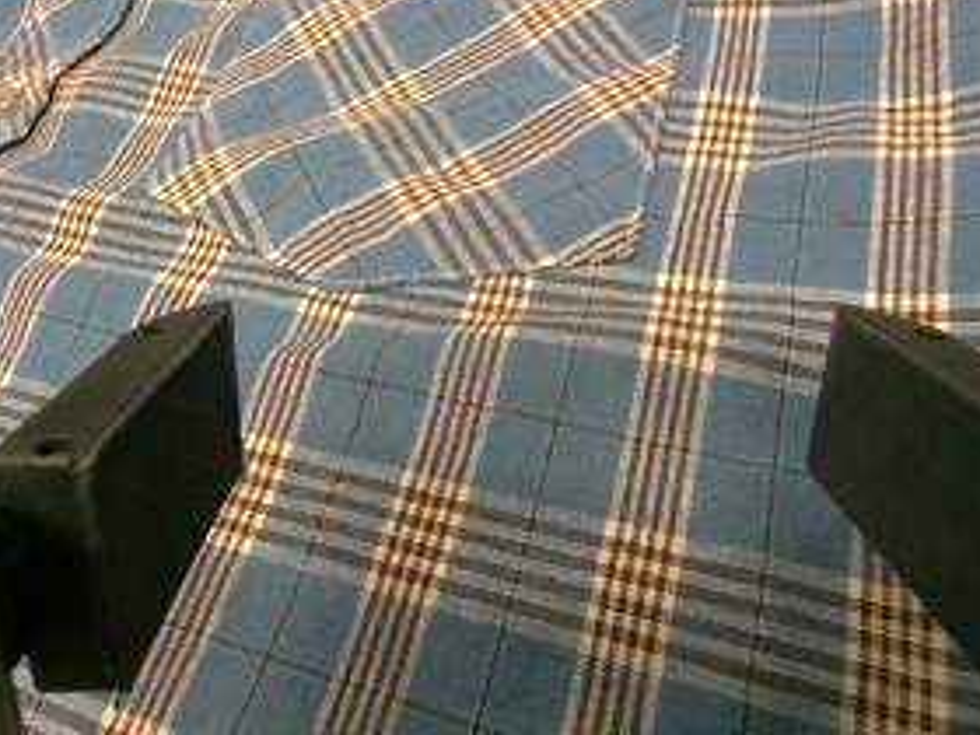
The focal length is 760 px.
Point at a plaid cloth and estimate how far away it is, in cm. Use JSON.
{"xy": [537, 162], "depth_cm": 15.4}
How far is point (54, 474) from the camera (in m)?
0.06
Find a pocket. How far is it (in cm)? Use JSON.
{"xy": [418, 145], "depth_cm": 16.4}
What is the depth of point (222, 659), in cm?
11.5
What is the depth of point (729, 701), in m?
0.10
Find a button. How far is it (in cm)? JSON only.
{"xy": [1, 99], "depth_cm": 20.5}
